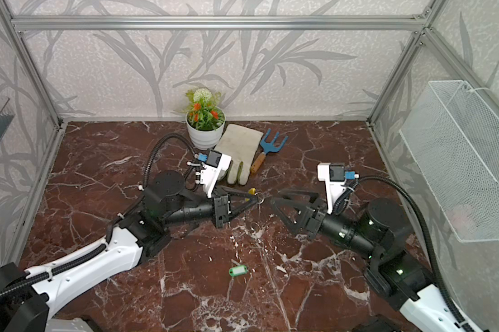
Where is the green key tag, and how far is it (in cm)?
(235, 271), 87.9 cm
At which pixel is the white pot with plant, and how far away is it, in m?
(206, 117), 1.028 m
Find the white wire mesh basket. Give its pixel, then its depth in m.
(476, 190), 0.797 m
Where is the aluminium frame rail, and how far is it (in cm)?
(19, 21), 95.9 cm
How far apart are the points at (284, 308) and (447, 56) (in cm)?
78.4
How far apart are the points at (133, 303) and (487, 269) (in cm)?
85.8
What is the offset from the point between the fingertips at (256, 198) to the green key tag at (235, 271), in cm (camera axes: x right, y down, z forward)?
-2.2, 22.0, 19.0
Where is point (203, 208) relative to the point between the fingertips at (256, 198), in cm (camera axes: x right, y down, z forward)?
-10.9, 1.2, -4.6
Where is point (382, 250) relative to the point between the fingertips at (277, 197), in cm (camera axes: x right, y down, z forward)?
14.0, 6.7, -14.1
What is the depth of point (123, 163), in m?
1.117
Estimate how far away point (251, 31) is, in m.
1.027
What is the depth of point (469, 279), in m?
0.841
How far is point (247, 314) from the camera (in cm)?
81.1
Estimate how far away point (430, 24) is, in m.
0.959
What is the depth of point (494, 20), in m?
0.781
